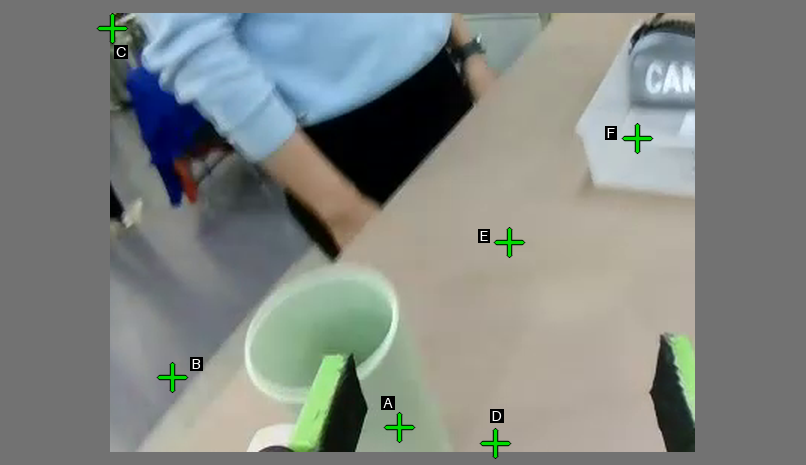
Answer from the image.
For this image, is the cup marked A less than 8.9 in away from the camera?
No

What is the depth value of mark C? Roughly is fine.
160 in

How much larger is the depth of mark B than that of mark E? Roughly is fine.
48 in

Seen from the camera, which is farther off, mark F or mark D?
Mark F

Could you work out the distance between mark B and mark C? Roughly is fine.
144 in

